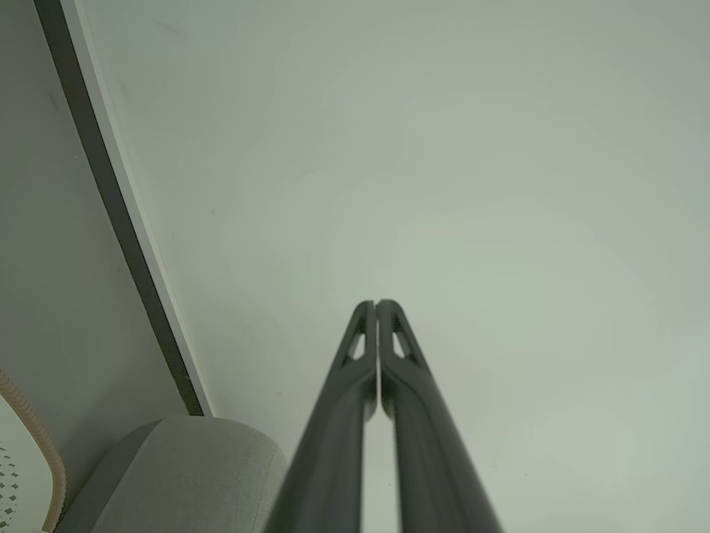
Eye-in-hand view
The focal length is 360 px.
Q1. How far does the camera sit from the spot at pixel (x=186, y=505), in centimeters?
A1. Roughly 52.4 cm.

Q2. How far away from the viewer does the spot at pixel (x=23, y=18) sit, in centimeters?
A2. Somewhere near 50.5 cm.

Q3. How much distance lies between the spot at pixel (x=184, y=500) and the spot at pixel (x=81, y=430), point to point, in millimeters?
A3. About 239 mm.

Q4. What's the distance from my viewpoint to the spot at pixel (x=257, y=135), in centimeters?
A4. Depth: 59.7 cm.

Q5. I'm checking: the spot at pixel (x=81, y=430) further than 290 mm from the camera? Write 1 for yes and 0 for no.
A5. 1

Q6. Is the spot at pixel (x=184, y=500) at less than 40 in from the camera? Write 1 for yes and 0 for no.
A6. 1

